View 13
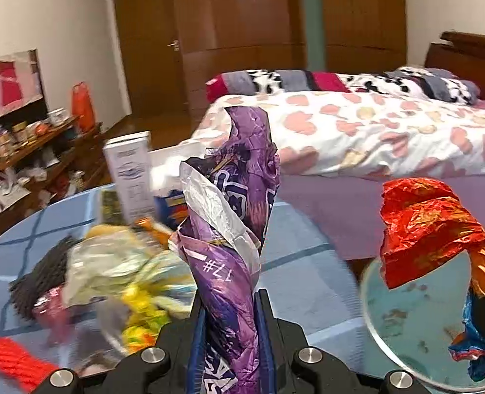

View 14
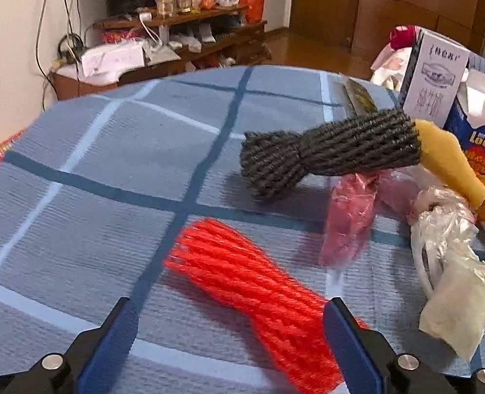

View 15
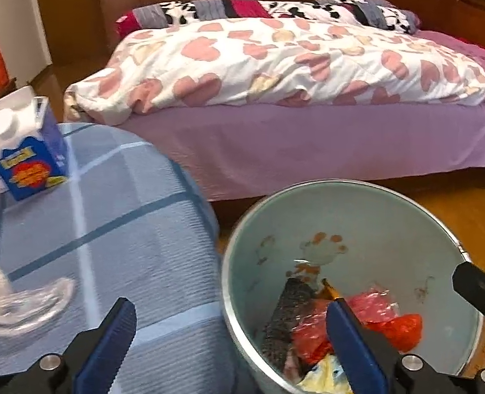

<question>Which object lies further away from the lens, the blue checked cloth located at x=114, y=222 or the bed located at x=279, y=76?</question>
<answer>Comparing how far the blue checked cloth located at x=114, y=222 and the bed located at x=279, y=76 are from the camera, the farther is the bed.</answer>
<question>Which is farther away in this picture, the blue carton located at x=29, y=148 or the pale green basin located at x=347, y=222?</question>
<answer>For the blue carton located at x=29, y=148 versus the pale green basin located at x=347, y=222, the deeper object is the pale green basin.</answer>
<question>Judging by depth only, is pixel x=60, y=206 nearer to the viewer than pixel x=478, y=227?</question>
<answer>Yes.</answer>
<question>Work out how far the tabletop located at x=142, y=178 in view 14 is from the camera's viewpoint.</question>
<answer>The tabletop located at x=142, y=178 in view 14 appears at a camera distance of 220mm.</answer>
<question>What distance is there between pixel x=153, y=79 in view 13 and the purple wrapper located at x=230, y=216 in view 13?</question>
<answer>The direct distance between pixel x=153, y=79 in view 13 and the purple wrapper located at x=230, y=216 in view 13 works out to 4007mm.</answer>
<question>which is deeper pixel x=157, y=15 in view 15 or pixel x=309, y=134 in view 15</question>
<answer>In terms of distance to the camera, between pixel x=157, y=15 in view 15 and pixel x=309, y=134 in view 15 the larger belongs to pixel x=157, y=15 in view 15.</answer>
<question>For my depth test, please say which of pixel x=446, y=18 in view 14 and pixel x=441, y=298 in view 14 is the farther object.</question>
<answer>Between pixel x=446, y=18 in view 14 and pixel x=441, y=298 in view 14, the object deeper in the scene is pixel x=446, y=18 in view 14.</answer>
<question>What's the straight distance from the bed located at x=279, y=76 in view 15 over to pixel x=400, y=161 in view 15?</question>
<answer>From the bed located at x=279, y=76 in view 15 to pixel x=400, y=161 in view 15 it is 569mm.</answer>
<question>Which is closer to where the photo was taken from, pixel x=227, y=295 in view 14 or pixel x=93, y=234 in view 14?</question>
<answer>Measured from the camera, the closer of pixel x=227, y=295 in view 14 and pixel x=93, y=234 in view 14 is pixel x=227, y=295 in view 14.</answer>
